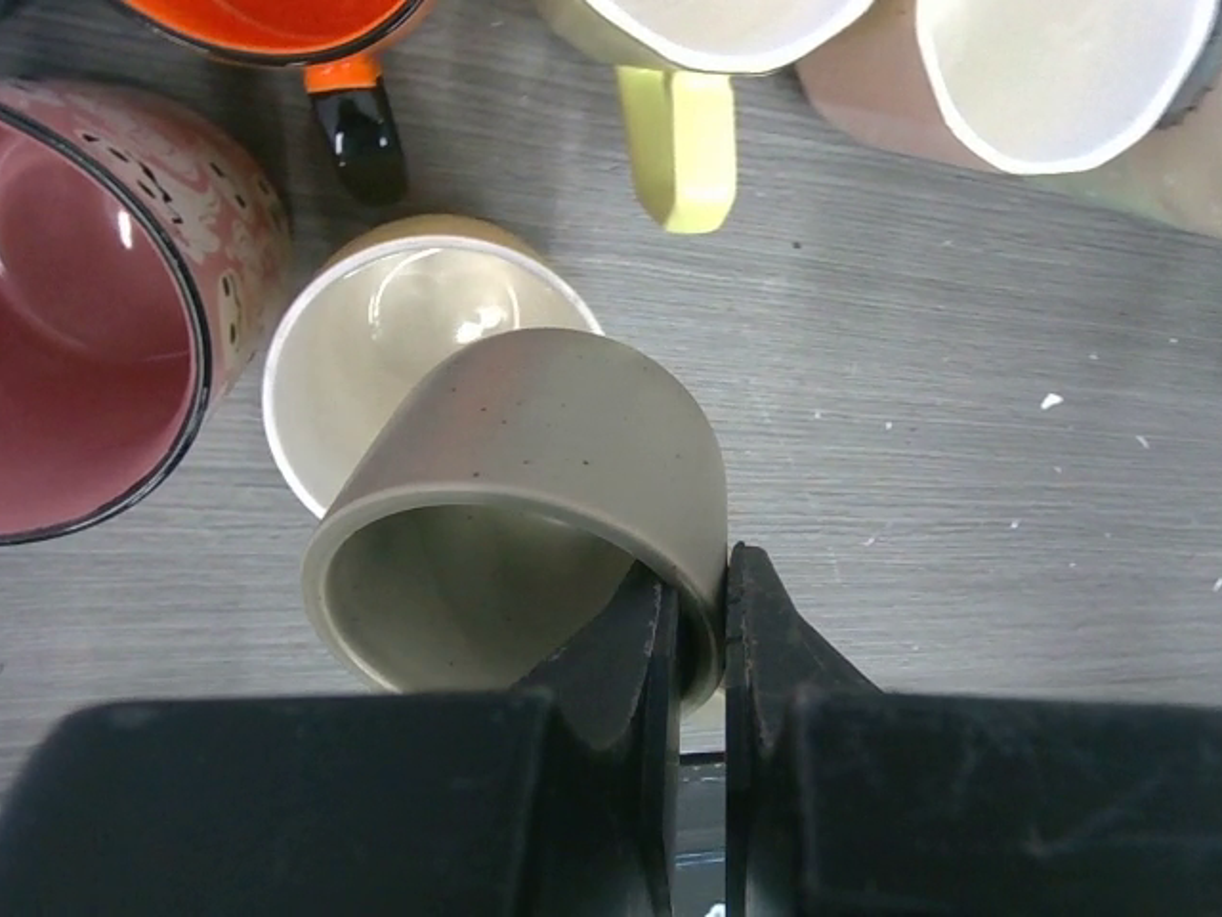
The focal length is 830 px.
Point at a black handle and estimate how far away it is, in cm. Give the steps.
Location: (356, 109)
Endpoints: (332, 155), (398, 134)
Size in the image = sqrt((398 - 332)**2 + (155 - 134)**2) = 69 px
Real size ~ 1.6 cm
Depth = focal length * real size / size in the image = 830 * 1.6 / 69 = 19.2 cm
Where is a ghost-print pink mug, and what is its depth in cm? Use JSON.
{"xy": [96, 234], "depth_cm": 24.2}
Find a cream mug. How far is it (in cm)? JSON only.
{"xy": [434, 285], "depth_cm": 27.7}
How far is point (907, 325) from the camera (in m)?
0.339
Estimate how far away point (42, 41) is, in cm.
22.4
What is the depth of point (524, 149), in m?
0.271
